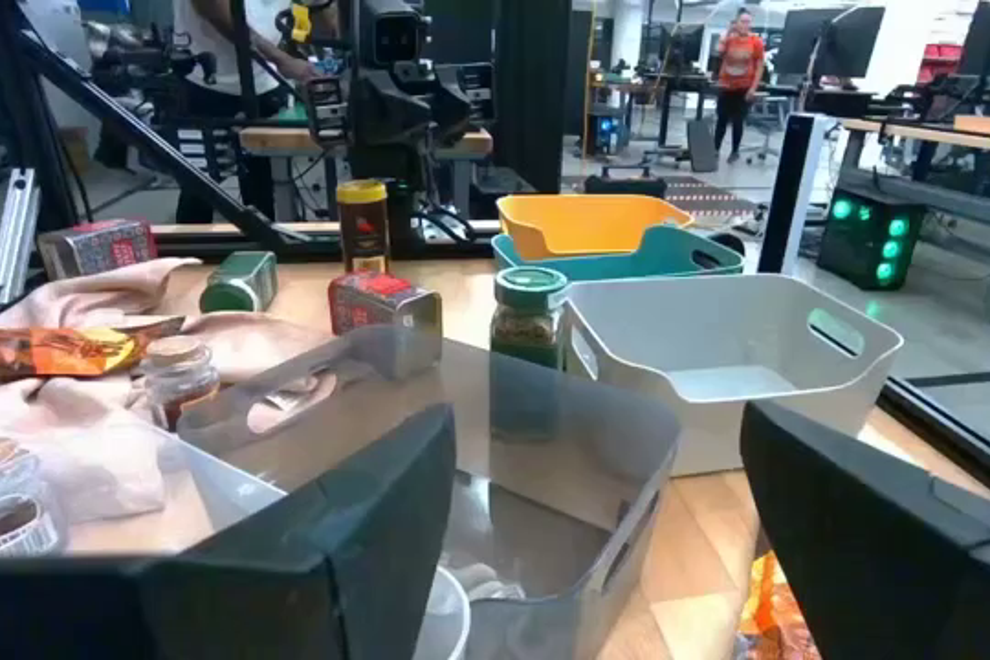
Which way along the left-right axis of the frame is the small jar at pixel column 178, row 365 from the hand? Left
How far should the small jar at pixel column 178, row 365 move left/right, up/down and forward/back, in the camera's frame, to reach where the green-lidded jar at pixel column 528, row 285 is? Right by 21.7 cm / up by 4.9 cm / back by 0.9 cm
